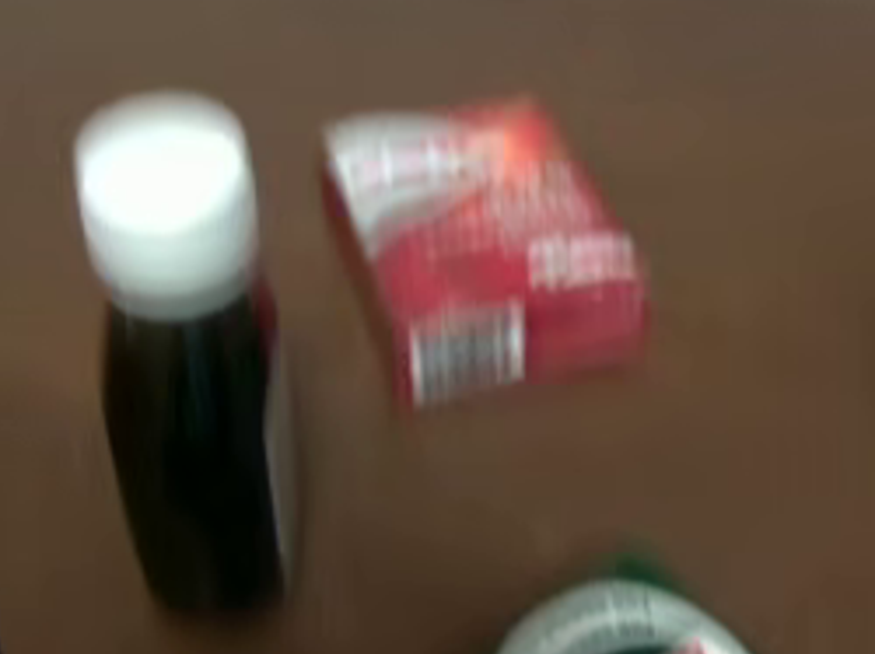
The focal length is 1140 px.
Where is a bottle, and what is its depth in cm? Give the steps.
Location: (166, 183)
Edges: (101, 365), (275, 342)
Span in the image = sqrt((275 - 101)**2 + (365 - 342)**2) = 176 px
Real span ~ 3.3 cm
Distance = focal length * real span / span in the image = 1140 * 3.3 / 176 = 21.4 cm
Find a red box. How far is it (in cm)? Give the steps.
Location: (491, 243)
Edges: (368, 267), (606, 210)
Span in the image = sqrt((606 - 368)**2 + (267 - 210)**2) = 245 px
Real span ~ 6.9 cm
Distance = focal length * real span / span in the image = 1140 * 6.9 / 245 = 32.1 cm
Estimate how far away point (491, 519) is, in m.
0.280
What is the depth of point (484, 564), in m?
0.270
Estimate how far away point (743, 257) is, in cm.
36.5
